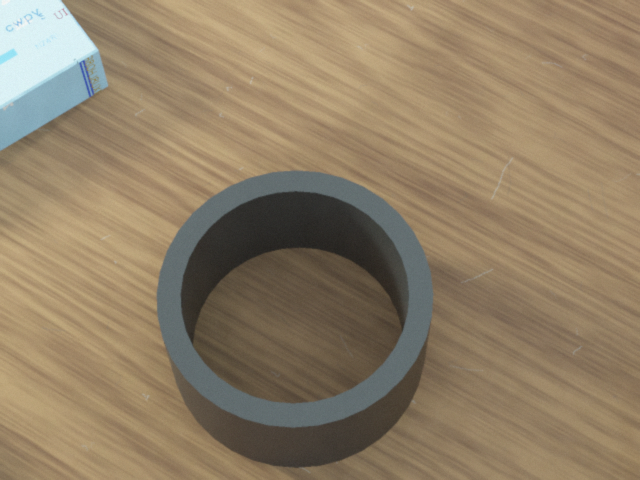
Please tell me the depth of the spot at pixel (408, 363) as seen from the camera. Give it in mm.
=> It's 488 millimetres away.
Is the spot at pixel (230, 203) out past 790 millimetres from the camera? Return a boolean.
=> false
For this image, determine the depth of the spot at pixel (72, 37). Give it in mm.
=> It's 563 millimetres away.
